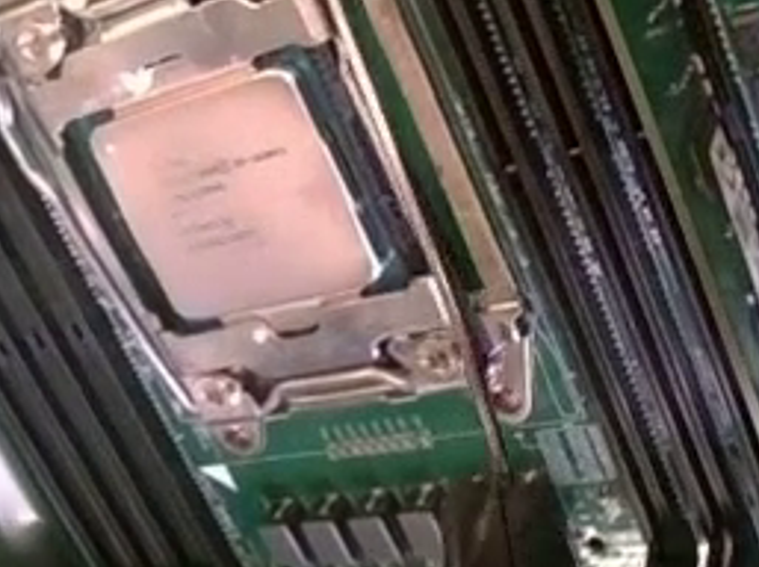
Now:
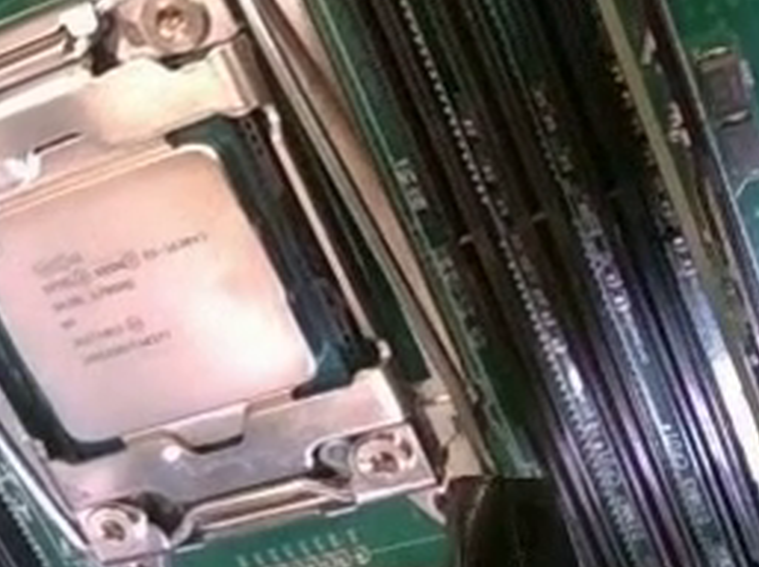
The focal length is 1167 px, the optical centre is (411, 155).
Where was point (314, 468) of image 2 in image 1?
[380, 358]
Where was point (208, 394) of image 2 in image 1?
[289, 286]
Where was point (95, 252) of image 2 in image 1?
[195, 157]
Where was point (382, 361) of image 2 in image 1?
[435, 271]
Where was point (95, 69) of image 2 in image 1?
out of view
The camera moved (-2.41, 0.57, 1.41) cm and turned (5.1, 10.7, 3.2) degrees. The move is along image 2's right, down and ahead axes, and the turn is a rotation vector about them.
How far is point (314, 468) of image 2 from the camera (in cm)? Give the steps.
In image 1: (380, 358)
Lens distortion: small
With the camera's turn undone = (380, 358) rotated by (-5.1, -10.7, -3.2) degrees = (170, 481)
Parallax in x = 170 - 314 = -144 px
Pixels from centre = 170 - 411 = -241 px
Depth = (focal length · move right - pixels from centre · move ahead) / parallax = (1167 · (-2.41) - (-241) · 1.41) / (-144) = (-2812.47 - (-339.81)) / (-144) = -2472.66 / (-144) = 17.2 cm
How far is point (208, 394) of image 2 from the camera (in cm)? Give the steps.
In image 1: (289, 286)
Lens distortion: small
With the camera's turn undone = (289, 286) rotated by (-5.1, -10.7, -3.2) degrees = (69, 413)
Parallax in x = 69 - 208 = -139 px
Pixels from centre = 69 - 411 = -342 px
Depth = (focal length · move right - pixels from centre · move ahead) / parallax = (1167 · (-2.41) - (-342) · 1.41) / (-139) = (-2812.47 - (-482.22)) / (-139) = -2330.25 / (-139) = 16.8 cm
